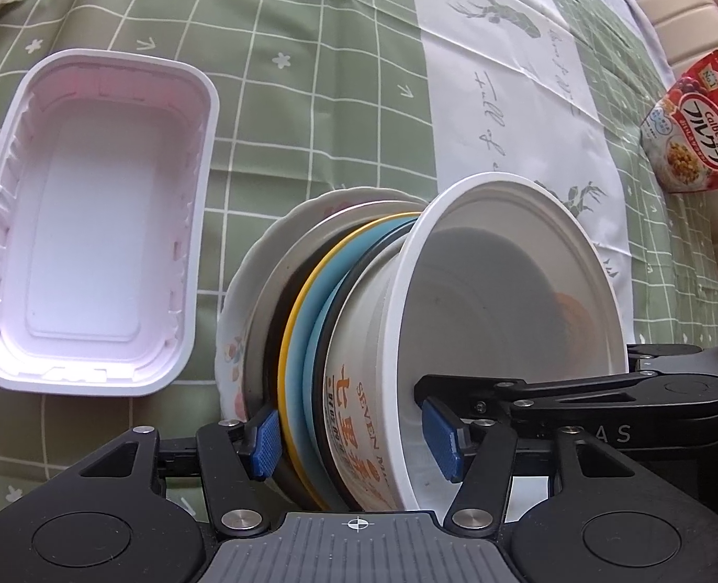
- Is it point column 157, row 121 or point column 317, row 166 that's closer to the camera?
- Point column 157, row 121
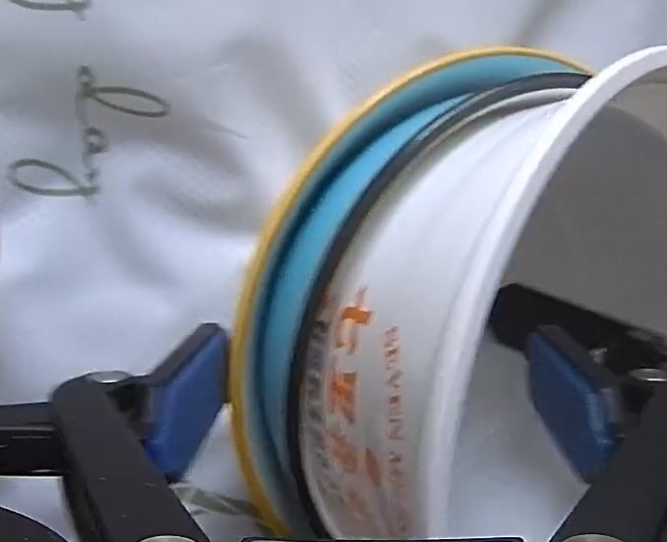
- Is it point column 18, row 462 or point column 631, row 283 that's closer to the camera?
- Point column 18, row 462
